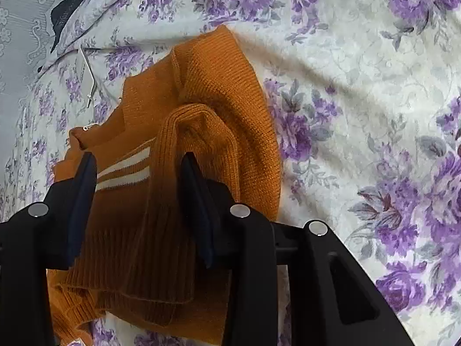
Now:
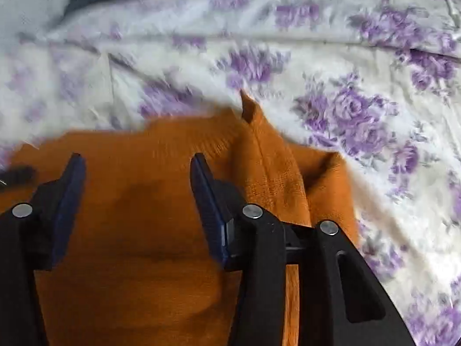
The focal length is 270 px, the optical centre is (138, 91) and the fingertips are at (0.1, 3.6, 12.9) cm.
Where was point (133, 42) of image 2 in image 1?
[93, 26]
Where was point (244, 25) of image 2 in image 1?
out of view
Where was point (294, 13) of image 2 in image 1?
out of view
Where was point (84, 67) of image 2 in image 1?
[75, 66]
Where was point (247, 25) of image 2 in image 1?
out of view
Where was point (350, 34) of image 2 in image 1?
out of view
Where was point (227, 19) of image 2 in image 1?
out of view
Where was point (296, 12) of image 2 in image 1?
out of view
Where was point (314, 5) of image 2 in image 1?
out of view
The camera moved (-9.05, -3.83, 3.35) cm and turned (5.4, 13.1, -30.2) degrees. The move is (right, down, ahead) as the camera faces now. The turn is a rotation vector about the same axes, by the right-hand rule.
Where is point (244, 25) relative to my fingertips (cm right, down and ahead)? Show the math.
In image 1: out of view, so can't triangulate
Depth ≈ 21.6 cm
Right of the camera ≈ 9.1 cm
Down from the camera ≈ -5.7 cm
Offset = (right, down, depth) − fingertips = (9.1, -5.7, 21.6) − (0.1, 3.6, 12.9) = (9.0, -9.3, 8.7) cm
Between the fingers? no
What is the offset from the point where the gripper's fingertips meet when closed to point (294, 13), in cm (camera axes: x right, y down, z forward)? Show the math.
In image 1: out of view, so can't triangulate
Depth ≈ 19.3 cm
Right of the camera ≈ 13.1 cm
Down from the camera ≈ -6.6 cm
Offset = (right, down, depth) − fingertips = (13.1, -6.6, 19.3) − (0.1, 3.6, 12.9) = (13.0, -10.2, 6.4) cm
Between the fingers? no
